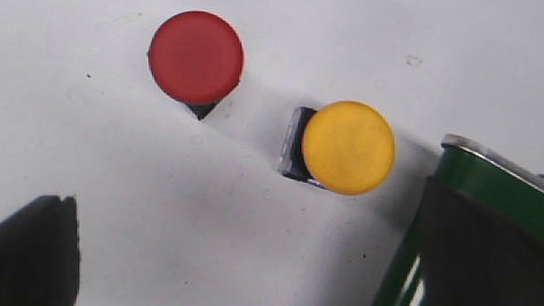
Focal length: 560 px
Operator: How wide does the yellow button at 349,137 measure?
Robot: The yellow button at 349,137: about 3.8 cm.
